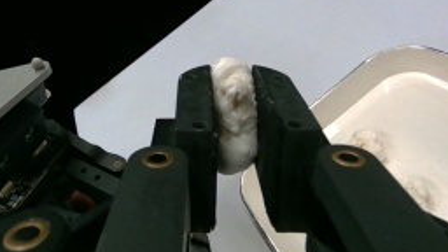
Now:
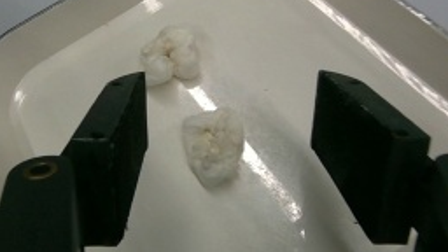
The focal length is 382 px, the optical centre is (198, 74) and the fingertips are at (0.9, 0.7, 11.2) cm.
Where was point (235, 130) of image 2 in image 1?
[420, 188]
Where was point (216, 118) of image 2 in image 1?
[404, 182]
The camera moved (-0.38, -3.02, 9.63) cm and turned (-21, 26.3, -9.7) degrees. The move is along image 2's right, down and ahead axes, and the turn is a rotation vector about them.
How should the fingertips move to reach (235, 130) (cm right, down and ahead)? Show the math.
Match in image 1: (420, 188)
Lens distortion: small
Corrected for the turn = (420, 188) rotated by (21, -26.3, 9.7) degrees = (211, 54)
Parallax in y = 54 - 130 = -76 px
Pixels from centre = 54 - 74 = -20 px
Depth = (focal length * move down - pixels from centre * move ahead) / parallax = (382 * (-3.02) - (-20) * 9.63) / (-76) = (-1153.64 - (-192.6)) / (-76) = -961.04 / (-76) = 12.6 cm
Right of the camera = (x - centre x) * depth / focal length = (235 - 198) * 12.6 / 382 = 1.2 cm
Down from the camera = (y - centre y) * depth / focal length = (130 - 74) * 12.6 / 382 = 1.8 cm
From the fingertips = (right, down, depth) - fingertips = (1.2, 1.8, 12.6) - (0.9, 0.7, 11.2) = (0.3, 1.1, 1.4) cm
Would the fingertips close on that exact spot? maybe
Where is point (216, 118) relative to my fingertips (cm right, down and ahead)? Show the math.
Match in image 1: (404, 182)
Lens distortion: small
Corrected for the turn = (404, 182) rotated by (21, -26.3, 9.7) degrees = (201, 48)
Parallax in y = 48 - 118 = -70 px
Pixels from centre = 48 - 74 = -26 px
Depth = (focal length * move down - pixels from centre * move ahead) / parallax = (382 * (-3.02) - (-26) * 9.63) / (-70) = (-1153.64 - (-250.38)) / (-70) = -903.26 / (-70) = 12.9 cm
Right of the camera = (x - centre x) * depth / focal length = (216 - 198) * 12.9 / 382 = 0.6 cm
Down from the camera = (y - centre y) * depth / focal length = (118 - 74) * 12.9 / 382 = 1.5 cm
From the fingertips = (right, down, depth) - fingertips = (0.6, 1.5, 12.9) - (0.9, 0.7, 11.2) = (-0.3, 0.8, 1.7) cm
Would the fingertips close on that exact spot? maybe
